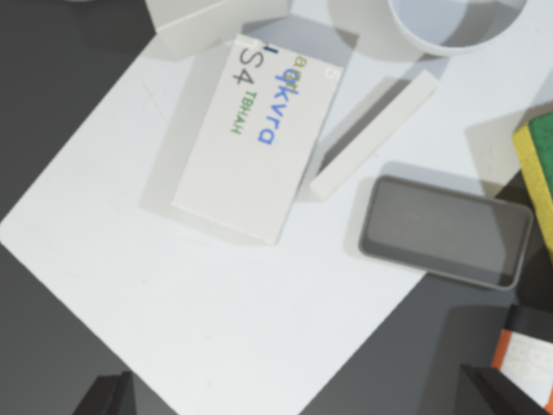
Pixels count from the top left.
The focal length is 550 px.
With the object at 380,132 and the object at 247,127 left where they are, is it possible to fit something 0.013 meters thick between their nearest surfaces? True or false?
False.

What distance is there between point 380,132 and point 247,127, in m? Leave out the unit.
0.079

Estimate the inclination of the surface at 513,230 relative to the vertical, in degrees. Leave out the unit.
90

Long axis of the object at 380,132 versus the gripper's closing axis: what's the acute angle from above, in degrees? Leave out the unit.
43

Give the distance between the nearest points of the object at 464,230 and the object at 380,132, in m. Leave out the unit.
0.013

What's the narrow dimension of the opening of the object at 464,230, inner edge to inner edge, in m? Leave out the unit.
0.048

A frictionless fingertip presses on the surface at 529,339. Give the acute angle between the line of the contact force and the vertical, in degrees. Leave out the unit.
47

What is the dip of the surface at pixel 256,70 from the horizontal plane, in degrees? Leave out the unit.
0

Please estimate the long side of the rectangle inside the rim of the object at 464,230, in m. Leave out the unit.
0.090

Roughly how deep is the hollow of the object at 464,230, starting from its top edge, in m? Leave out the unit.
0.008

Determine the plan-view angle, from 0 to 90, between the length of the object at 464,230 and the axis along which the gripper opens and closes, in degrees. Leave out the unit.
16

